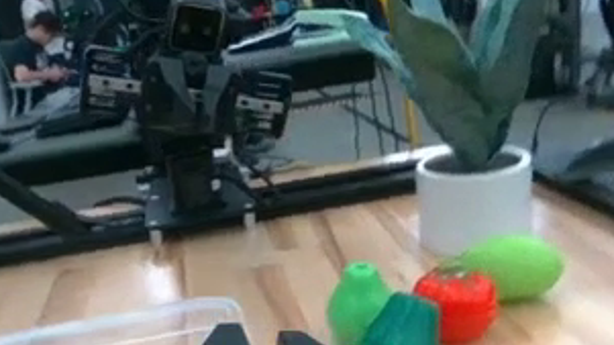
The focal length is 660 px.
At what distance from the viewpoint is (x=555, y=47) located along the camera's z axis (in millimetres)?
4977

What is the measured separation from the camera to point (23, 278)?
0.671 meters

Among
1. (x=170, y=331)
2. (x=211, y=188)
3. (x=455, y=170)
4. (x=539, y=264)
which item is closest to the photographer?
(x=170, y=331)

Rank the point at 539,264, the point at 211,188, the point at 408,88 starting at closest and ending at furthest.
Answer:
the point at 539,264, the point at 408,88, the point at 211,188

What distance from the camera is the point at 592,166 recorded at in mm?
726

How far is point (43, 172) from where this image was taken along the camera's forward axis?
104.4cm

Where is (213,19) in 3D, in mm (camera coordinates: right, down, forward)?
(-84, -132, 590)

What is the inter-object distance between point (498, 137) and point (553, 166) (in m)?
0.170

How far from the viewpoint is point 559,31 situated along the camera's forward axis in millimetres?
4969

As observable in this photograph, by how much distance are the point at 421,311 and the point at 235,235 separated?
1.121 feet

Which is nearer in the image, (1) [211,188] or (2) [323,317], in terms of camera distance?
(2) [323,317]

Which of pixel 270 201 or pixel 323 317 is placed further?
pixel 270 201

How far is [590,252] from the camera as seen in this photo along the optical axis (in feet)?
1.931

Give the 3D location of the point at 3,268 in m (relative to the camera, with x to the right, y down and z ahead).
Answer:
(-0.345, 0.107, 0.705)

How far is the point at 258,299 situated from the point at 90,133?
650mm

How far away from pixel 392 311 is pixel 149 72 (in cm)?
29.1

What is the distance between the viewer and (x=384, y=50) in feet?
1.931

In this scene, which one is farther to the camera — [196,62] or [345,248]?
[345,248]

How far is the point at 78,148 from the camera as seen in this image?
104.9 cm

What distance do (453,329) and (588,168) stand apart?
345mm

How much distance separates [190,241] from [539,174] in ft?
1.251

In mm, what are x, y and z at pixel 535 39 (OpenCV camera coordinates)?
(170, -99, 559)

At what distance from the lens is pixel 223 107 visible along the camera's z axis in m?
0.580
